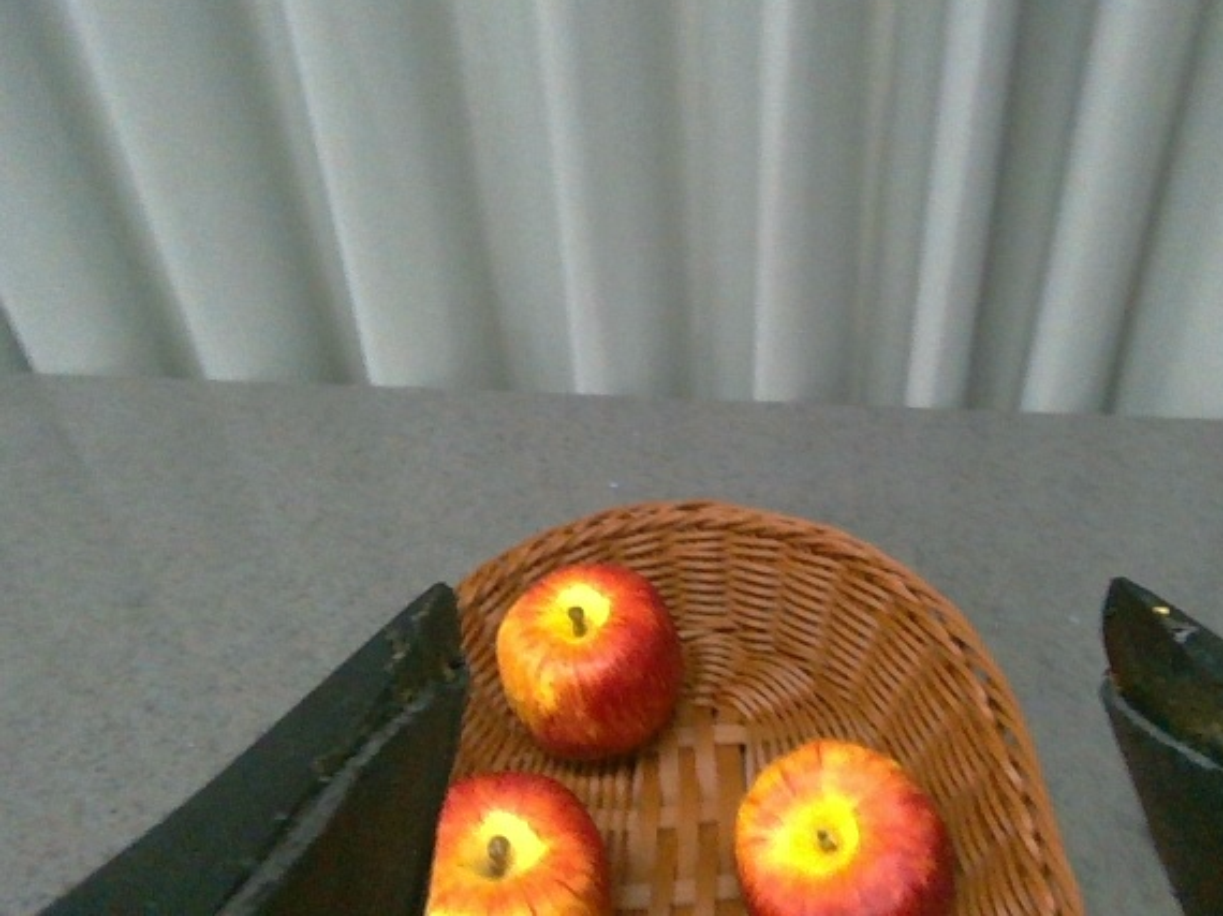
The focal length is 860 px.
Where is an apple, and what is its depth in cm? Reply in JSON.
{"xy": [837, 831], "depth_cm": 25.8}
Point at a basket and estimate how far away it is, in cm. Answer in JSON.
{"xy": [812, 638], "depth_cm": 38.1}
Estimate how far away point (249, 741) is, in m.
0.379
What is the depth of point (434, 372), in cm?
65.8
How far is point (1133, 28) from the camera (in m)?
0.478
